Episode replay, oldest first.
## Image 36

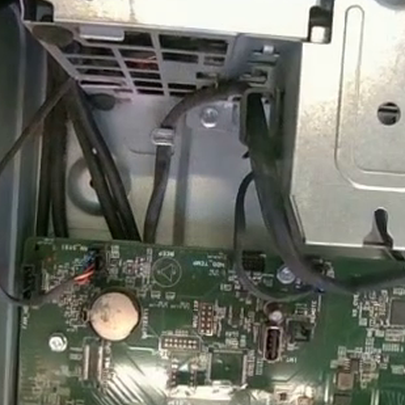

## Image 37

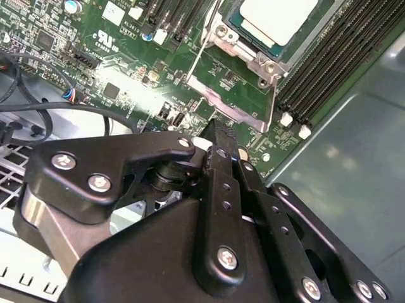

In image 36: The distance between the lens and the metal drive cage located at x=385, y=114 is 13.6 cm.
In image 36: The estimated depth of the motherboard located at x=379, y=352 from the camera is 22.5 cm.
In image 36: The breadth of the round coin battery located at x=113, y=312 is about 2.0 cm.
